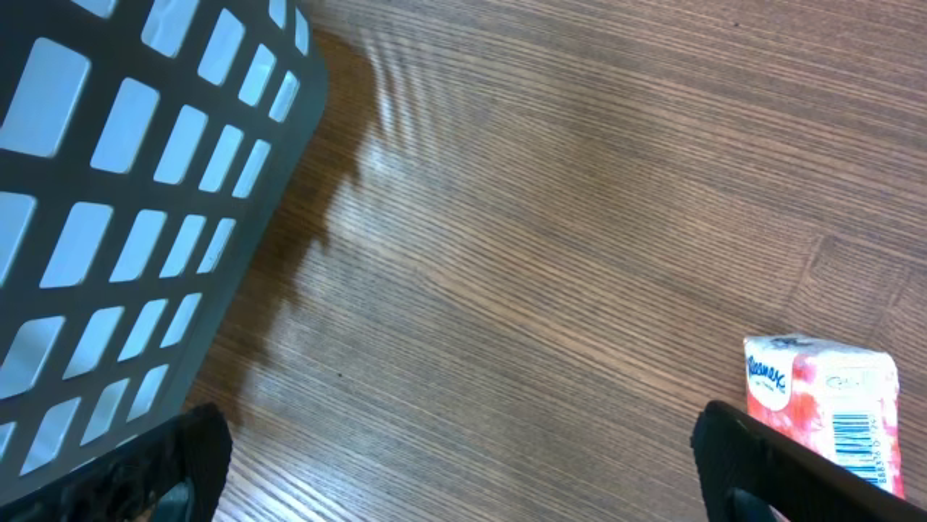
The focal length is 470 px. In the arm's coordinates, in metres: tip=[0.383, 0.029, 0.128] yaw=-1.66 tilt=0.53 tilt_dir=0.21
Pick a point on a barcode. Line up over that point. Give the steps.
Barcode: pixel (858, 444)
Going straight down, the gripper lands at: (509, 345)
Error right in the image ≈ 0.123 m
Error up in the image ≈ -0.024 m
Image right, in the arm's axes = (cos(yaw), sin(yaw)) = (cos(-1.66), sin(-1.66)) = (-0.089, -0.996)
Image up, in the arm's axes = (-sin(yaw), cos(yaw)) = (0.996, -0.089)
Move = error right · image right + error up · image up = 0.123 · (-0.089, -0.996) + (-0.024) · (0.996, -0.089) = (-0.035, -0.120) m
New position = tip + move = (0.383, 0.029) + (-0.035, -0.120) = (0.348, -0.091) m
Length of the move = √((-0.035)² + (-0.120)²) = 0.125 m
Lined up before the move (within 0.02 m)? 0.125 ≥ 0.02, so no
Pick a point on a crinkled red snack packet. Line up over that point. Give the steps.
Crinkled red snack packet: pixel (821, 383)
Going straight down, the gripper lands at: (509, 345)
Error right in the image ≈ 0.113 m
Error up in the image ≈ -0.004 m
Image right, in the arm's axes = (cos(yaw), sin(yaw)) = (cos(-1.66), sin(-1.66)) = (-0.089, -0.996)
Image up, in the arm's axes = (-sin(yaw), cos(yaw)) = (0.996, -0.089)
Move = error right · image right + error up · image up = 0.113 · (-0.089, -0.996) + (-0.004) · (0.996, -0.089) = (-0.014, -0.112) m
New position = tip + move = (0.383, 0.029) + (-0.014, -0.112) = (0.369, -0.083) m
Length of the move = √((-0.014)² + (-0.112)²) = 0.113 m
Lined up before the move (within 0.02 m)? 0.113 ≥ 0.02, so no
